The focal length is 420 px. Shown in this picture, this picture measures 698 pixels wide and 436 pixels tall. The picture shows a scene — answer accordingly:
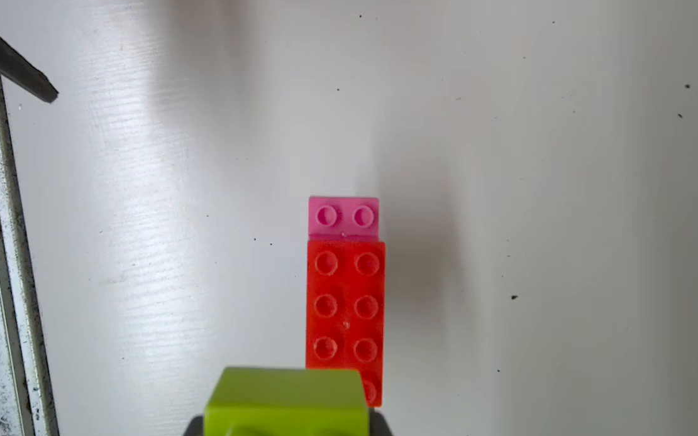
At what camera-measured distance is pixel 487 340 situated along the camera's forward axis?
30.5 centimetres

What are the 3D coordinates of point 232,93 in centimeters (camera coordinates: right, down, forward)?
(-7.9, -7.8, 27.3)

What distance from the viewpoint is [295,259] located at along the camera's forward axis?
0.286 m

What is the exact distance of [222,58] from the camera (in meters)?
0.270

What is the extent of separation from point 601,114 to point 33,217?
0.386 meters

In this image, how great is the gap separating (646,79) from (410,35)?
0.151 meters

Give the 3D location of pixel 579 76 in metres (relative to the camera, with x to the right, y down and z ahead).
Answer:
(0.143, -0.084, 0.299)

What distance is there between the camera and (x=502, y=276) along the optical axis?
303 millimetres

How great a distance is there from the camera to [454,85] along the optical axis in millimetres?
289

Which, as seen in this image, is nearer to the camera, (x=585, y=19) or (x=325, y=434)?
(x=325, y=434)

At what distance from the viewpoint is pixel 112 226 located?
270 millimetres

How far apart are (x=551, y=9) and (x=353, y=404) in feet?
0.955

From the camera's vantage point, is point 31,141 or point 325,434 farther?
point 31,141

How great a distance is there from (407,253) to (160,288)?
0.560ft

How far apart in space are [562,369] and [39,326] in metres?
0.362

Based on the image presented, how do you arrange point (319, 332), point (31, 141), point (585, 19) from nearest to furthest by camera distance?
point (319, 332)
point (31, 141)
point (585, 19)

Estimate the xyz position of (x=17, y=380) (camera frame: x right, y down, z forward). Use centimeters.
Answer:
(-24.0, 11.1, 27.1)

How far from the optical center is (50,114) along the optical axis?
10.21 inches

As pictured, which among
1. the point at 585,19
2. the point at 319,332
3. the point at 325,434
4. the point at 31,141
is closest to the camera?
the point at 325,434

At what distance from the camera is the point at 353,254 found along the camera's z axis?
0.192 m

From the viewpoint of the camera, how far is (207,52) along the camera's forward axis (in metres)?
0.269

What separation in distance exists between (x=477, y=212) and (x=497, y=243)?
0.076 feet

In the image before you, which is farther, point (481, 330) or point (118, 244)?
point (481, 330)
